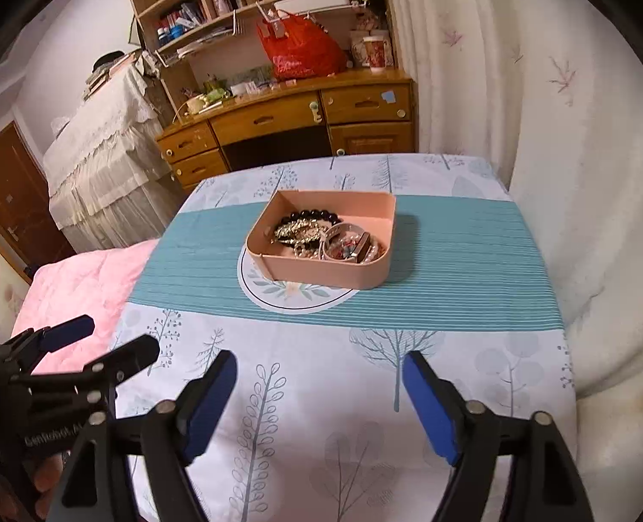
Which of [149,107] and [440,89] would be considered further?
[149,107]

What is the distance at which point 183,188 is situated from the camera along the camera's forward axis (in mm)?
1237

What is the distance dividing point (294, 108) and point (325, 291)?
88.2 cm

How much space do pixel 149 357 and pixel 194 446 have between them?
82mm

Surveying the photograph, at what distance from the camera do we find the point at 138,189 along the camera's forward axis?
3.678 ft

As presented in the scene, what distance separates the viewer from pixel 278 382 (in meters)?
0.24

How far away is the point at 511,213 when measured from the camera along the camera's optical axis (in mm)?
325

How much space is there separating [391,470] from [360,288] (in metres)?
0.20

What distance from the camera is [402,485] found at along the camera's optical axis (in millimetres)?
153

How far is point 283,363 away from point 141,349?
0.540 ft

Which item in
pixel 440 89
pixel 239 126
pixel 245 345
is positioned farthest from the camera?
pixel 239 126

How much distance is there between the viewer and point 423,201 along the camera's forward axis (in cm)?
37.6

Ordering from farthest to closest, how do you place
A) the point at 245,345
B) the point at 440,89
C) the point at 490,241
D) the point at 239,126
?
the point at 239,126
the point at 440,89
the point at 490,241
the point at 245,345

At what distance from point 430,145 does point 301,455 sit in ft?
2.54

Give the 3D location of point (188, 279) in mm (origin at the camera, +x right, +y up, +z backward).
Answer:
(-208, -26, -370)

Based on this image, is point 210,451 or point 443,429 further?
point 210,451

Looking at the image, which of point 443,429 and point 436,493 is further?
point 436,493

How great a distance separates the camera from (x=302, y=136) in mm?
1047

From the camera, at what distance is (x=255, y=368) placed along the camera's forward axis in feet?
0.84

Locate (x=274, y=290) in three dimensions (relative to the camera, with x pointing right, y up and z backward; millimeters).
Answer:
(-59, -36, -321)

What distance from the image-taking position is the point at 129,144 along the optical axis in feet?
3.21

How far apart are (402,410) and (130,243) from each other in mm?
1847

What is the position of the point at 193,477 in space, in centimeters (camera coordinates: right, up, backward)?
(-13.8, -22.6, -17.9)
